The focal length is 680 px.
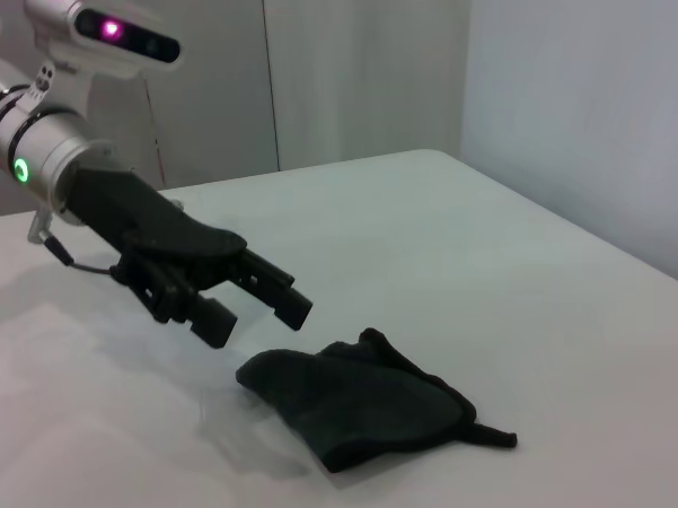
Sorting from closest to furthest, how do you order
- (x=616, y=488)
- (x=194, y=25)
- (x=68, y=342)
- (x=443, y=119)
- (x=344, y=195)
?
1. (x=616, y=488)
2. (x=68, y=342)
3. (x=344, y=195)
4. (x=443, y=119)
5. (x=194, y=25)

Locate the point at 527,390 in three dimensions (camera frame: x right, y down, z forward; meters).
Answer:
(0.122, 0.088, 0.442)

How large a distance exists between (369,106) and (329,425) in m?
1.106

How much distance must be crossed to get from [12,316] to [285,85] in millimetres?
1470

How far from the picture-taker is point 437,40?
1150mm

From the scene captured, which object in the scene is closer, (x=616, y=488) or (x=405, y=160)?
(x=616, y=488)

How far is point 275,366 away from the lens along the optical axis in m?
0.437

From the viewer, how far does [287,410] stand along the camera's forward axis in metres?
0.415

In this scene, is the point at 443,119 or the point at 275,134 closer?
the point at 443,119

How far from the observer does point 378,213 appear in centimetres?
69.7

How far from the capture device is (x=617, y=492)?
14.33 inches

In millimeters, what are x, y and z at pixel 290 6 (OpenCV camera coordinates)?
(-123, -633, 1767)

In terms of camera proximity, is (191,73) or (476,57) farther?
(191,73)

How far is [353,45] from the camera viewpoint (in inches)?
56.92

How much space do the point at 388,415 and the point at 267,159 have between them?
1.704 meters

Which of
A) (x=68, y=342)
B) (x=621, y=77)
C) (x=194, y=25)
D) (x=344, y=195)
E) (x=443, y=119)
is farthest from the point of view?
(x=194, y=25)

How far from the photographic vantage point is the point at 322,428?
404mm

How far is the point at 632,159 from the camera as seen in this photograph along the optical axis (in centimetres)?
63.0

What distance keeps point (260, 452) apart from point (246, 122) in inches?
66.13

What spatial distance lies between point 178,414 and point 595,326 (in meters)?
0.304

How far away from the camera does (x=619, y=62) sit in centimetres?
62.5

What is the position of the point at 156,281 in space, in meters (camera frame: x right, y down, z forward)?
(-0.093, 0.014, 0.350)

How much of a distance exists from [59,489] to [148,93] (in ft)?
5.172
